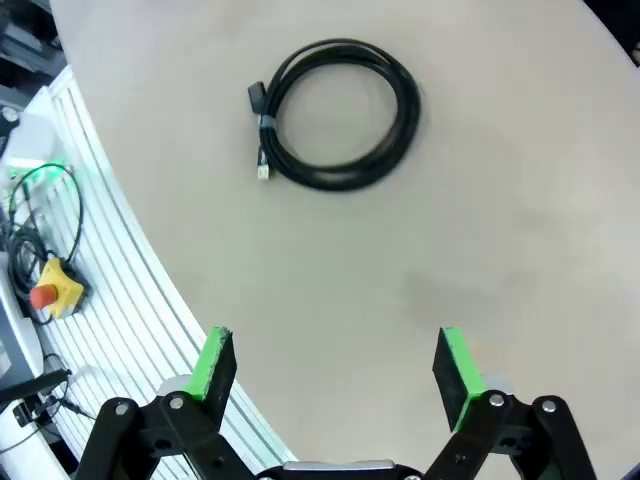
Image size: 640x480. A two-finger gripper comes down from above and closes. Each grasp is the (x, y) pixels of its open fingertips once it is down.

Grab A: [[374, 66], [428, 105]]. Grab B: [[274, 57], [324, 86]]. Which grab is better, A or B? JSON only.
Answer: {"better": "B", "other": "finger_hits_object"}

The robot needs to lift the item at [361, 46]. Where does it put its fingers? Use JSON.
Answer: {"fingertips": [[245, 141], [289, 125]]}

